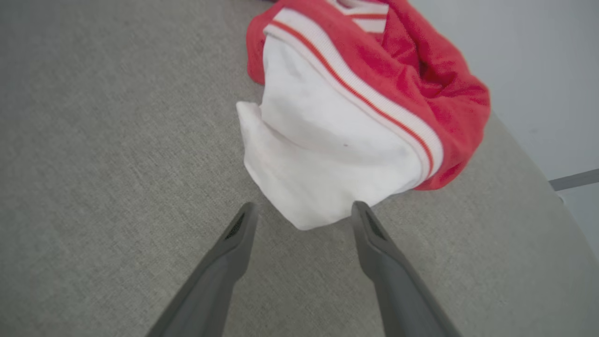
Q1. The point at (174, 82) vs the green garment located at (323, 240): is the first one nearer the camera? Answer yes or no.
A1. I can't tell, because I don't see any green garment.

Q2. Give the pixel coordinates of the garment.
A2. (355, 93)

Q3. how far is it the point at (386, 273) to the point at (96, 45)
A3. Looks like 20cm.

